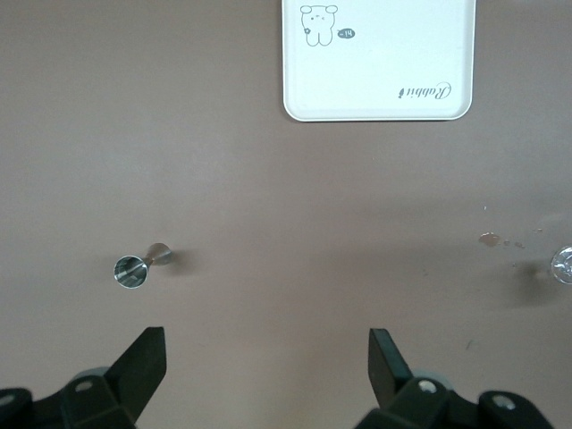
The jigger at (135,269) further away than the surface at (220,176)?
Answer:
No.
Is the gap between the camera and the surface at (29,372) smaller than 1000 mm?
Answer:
Yes.
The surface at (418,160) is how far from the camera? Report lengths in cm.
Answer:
Roughly 58.4 cm.
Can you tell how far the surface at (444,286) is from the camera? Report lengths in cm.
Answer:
Depth: 60.9 cm.
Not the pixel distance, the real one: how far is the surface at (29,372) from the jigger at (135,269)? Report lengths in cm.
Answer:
34.4 cm
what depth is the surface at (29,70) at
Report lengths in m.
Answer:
Its depth is about 0.562 m.
